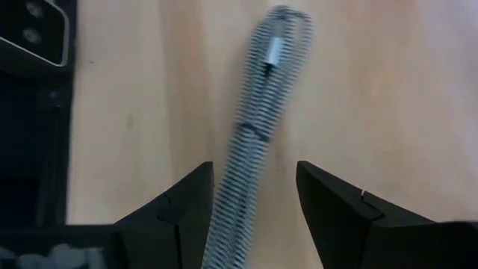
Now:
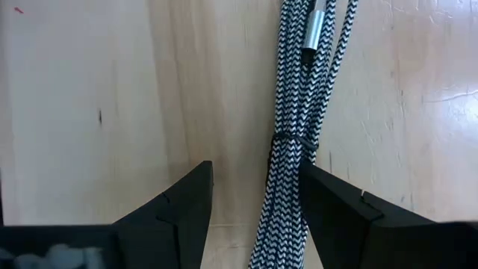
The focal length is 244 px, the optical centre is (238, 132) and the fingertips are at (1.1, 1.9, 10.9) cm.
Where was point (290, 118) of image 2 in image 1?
[251, 113]
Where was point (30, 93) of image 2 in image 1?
[92, 109]
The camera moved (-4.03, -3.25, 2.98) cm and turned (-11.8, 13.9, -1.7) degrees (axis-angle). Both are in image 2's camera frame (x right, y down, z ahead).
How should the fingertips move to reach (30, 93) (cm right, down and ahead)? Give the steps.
Same point in image 1: (92, 109)
Lens distortion: small
Corrected for the turn = (92, 109) rotated by (11.8, -13.9, 1.7) degrees = (-14, 39)
Shift in y = 39 - 93 = -54 px
Pixels from centre = 39 - 132 = -93 px
Depth = (focal length * move down - pixels from centre * move ahead) / shift = (244 * (-3.25) - (-93) * 2.98) / (-54) = (-793 - (-277.14)) / (-54) = -515.86 / (-54) = 9.6 cm
Right of the camera ≈ -8.3 cm
Down from the camera ≈ -1.5 cm
From the fingertips = (right, down, depth) - fingertips = (-8.3, -1.5, 9.6) - (1.1, 1.9, 10.9) = (-9.4, -3.4, -1.3) cm
Is that point where the fingertips would close? no
